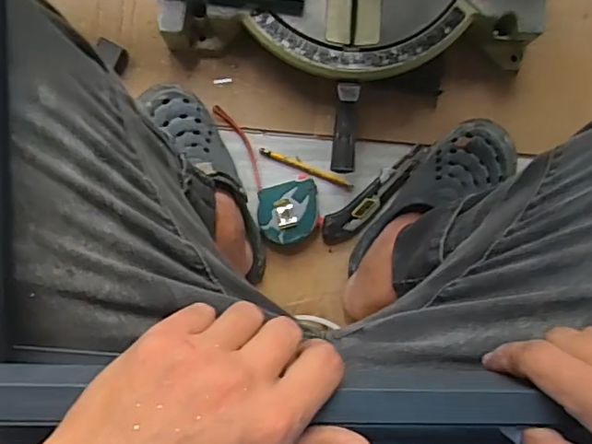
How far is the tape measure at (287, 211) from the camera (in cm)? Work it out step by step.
Edge pixels: (289, 181), (289, 245)
Real size parallel to the image plane: about 8.4 cm
Size in the image = 245 - 181 = 64 px
Focal length: about 550 px
Distance = focal length * real size / size in the image = 550 * 8.4 / 64 = 72.2 cm
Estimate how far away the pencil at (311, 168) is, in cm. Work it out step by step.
Edge pixels: (259, 149), (353, 186)
Real size parallel to the image plane: about 13.3 cm
Size in the image = sqrt((353 - 259)^2 + (186 - 149)^2) = 101 px
Distance = focal length * real size / size in the image = 550 * 13.3 / 101 = 72.4 cm
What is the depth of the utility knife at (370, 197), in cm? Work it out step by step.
Edge pixels: (322, 232), (429, 148)
Real size parallel to the image plane: about 18.2 cm
Size in the image = sqrt((429 - 322)^2 + (232 - 148)^2) = 136 px
Distance = focal length * real size / size in the image = 550 * 18.2 / 136 = 73.6 cm
